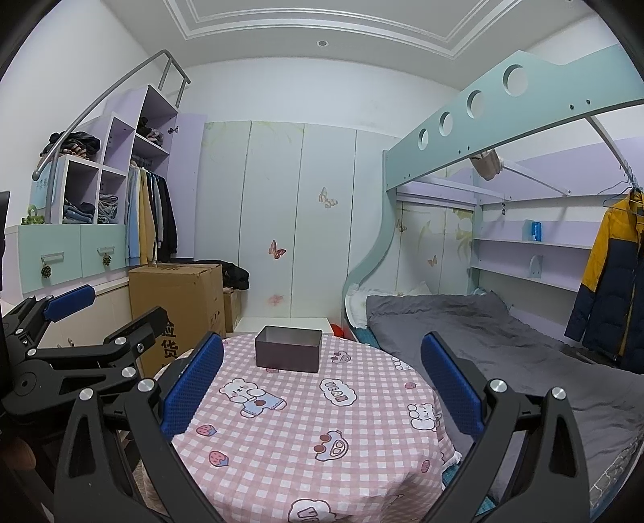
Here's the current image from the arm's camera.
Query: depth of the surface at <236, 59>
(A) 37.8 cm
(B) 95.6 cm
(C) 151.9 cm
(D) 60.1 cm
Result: C
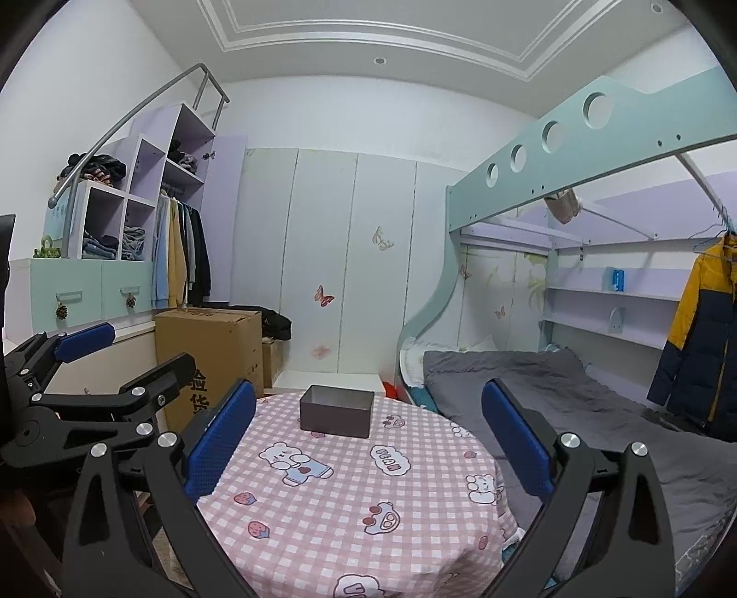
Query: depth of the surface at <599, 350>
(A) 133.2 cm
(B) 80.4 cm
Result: A
